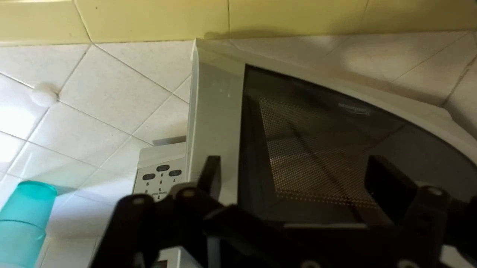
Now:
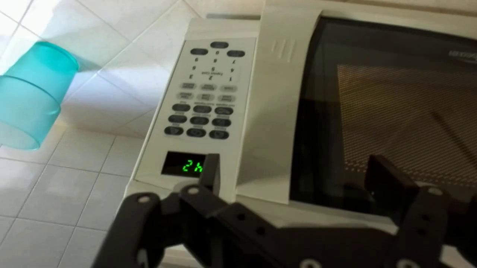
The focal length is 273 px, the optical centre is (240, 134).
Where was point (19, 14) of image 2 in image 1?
[5, 166]
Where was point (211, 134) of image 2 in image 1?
hidden
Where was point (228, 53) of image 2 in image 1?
[169, 174]
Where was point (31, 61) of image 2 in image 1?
[15, 200]
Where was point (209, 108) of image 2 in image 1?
hidden
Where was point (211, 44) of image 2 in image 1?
[157, 169]
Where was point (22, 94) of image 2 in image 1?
[13, 232]
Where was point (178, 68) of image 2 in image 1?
hidden
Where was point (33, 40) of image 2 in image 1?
[17, 182]
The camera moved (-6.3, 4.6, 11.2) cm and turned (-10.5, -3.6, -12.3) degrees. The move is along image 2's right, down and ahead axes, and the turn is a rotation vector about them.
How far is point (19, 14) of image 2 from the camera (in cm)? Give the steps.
Match in image 1: (5, 166)
Lens distortion: small
Corrected for the turn = (5, 166) rotated by (10.5, 3.6, 12.3) degrees = (35, 69)
Shift in y = 69 - 14 = 55 px
Pixels from centre = 69 - 134 = -65 px
Depth = (focal length · move down - pixels from centre · move ahead) / shift = (273 · 4.6 - (-65) · 11.2) / 55 = (1255.8 - (-728)) / 55 = 1983.8 / 55 = 36.1 cm
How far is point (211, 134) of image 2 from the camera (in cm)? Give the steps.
Match in image 1: hidden, so can't triangulate
Estimated depth ≈ 21.6 cm
